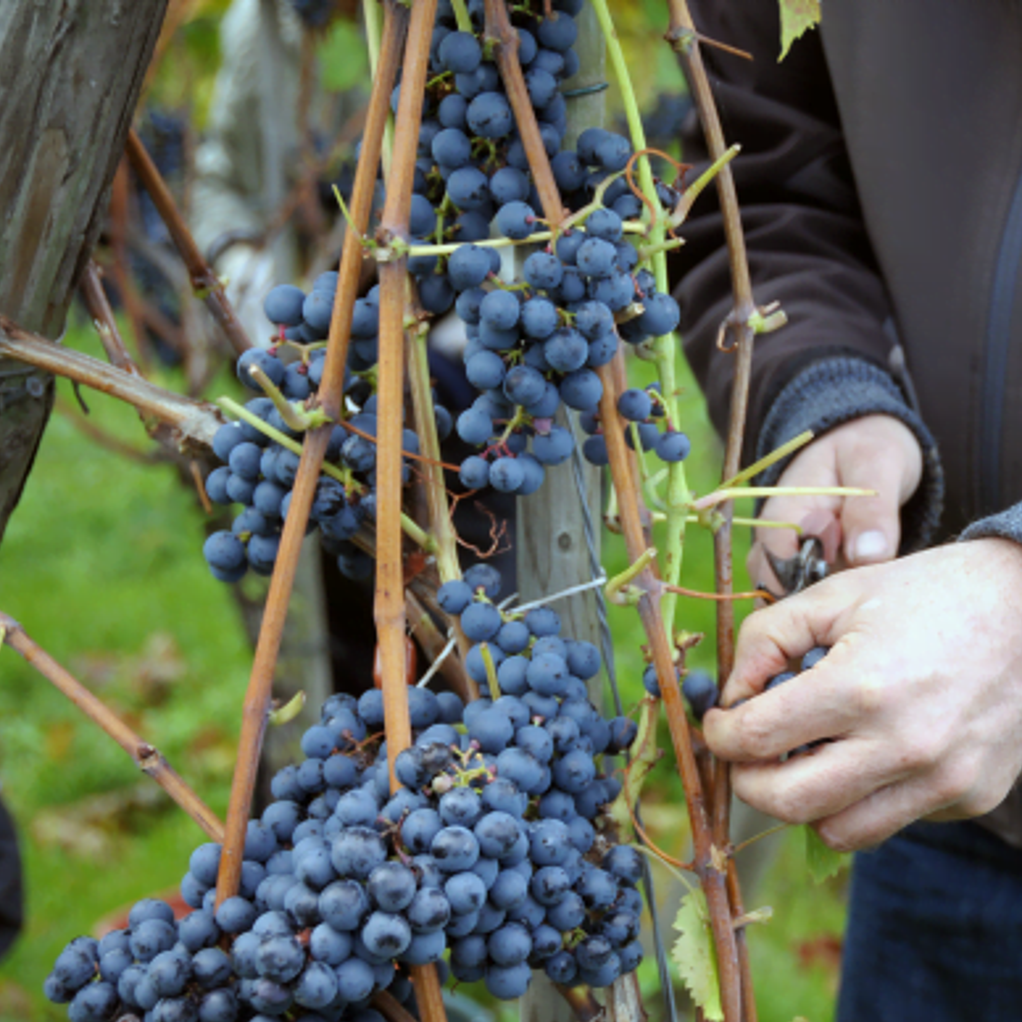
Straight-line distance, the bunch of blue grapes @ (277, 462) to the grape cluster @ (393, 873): 6 inches.
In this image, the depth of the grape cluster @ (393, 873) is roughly 19 inches.
